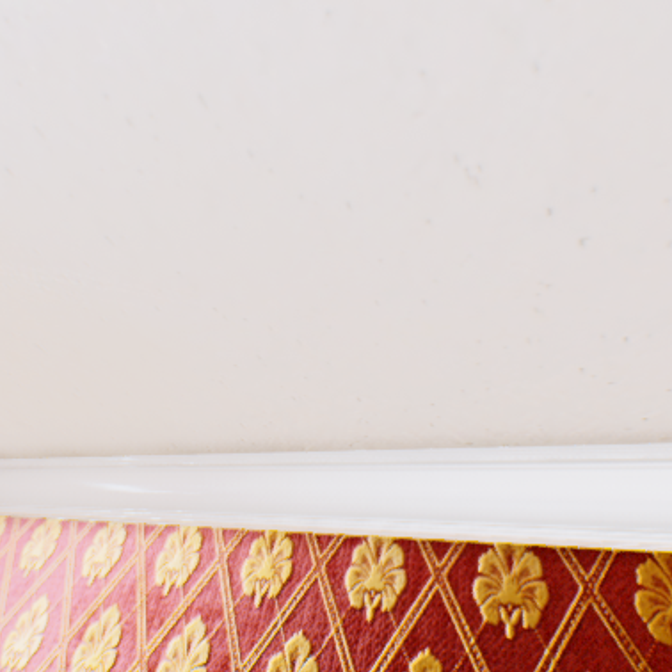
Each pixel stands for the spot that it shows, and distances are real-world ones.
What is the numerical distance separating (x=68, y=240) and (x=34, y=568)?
1527 millimetres

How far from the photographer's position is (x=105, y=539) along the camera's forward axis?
2.10m

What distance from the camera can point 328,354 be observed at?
1.43 metres

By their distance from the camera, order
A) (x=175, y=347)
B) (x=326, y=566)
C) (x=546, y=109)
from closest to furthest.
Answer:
(x=546, y=109), (x=175, y=347), (x=326, y=566)

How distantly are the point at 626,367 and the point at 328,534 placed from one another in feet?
3.22

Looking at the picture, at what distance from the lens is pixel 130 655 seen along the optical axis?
1.75 metres

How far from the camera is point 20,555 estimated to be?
2.22 meters

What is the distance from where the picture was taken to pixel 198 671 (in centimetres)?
164

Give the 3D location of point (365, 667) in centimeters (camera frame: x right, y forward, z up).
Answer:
(7, 148, -85)

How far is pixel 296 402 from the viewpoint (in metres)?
1.63

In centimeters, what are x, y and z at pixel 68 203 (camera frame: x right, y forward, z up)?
(-58, 118, 29)

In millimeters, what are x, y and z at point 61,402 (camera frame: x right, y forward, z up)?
(-972, 1931, -234)

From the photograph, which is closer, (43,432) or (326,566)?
(326,566)

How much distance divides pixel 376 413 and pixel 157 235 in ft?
2.50

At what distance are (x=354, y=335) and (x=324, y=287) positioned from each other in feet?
0.54

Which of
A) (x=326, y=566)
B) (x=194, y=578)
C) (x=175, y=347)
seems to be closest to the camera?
(x=175, y=347)

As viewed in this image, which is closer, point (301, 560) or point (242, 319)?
point (242, 319)

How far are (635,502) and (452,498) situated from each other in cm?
44

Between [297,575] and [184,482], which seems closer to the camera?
[297,575]

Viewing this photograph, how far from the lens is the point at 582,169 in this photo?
933 millimetres

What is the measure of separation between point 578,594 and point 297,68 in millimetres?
1325

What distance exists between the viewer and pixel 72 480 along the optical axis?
7.48ft

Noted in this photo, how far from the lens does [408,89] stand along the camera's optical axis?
2.87 ft
